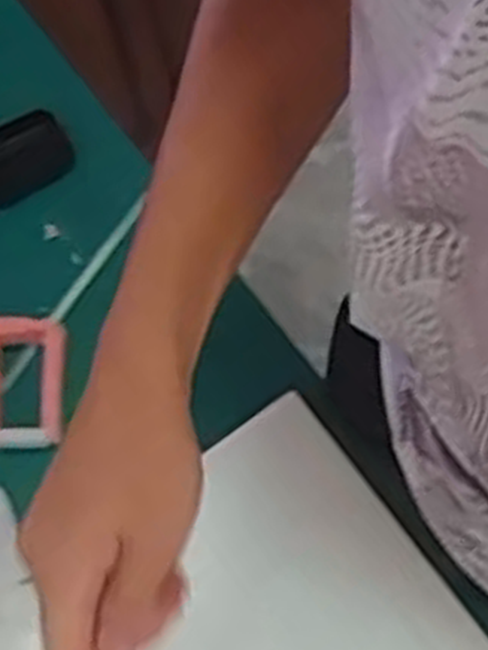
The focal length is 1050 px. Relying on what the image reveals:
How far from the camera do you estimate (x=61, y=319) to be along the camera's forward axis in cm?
79.6

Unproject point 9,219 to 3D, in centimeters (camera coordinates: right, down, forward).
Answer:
(-18.0, -8.2, 82.6)

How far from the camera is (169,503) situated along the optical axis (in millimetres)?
428

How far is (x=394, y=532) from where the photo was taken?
72.2cm

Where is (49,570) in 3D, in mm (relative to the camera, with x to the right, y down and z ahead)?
(-76, 97, 423)

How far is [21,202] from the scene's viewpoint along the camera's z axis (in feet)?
2.719

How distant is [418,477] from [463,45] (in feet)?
1.084

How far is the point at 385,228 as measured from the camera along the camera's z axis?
0.372 meters

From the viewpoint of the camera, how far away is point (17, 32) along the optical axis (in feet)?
2.739

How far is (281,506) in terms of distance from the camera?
0.737 meters

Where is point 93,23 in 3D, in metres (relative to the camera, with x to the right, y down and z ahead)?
(-0.175, -0.353, 1.239)

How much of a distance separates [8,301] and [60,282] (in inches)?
1.60

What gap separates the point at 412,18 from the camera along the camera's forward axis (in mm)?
305

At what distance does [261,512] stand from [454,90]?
49.4 centimetres

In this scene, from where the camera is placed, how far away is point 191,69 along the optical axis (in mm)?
463

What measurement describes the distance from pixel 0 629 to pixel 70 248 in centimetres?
28.4
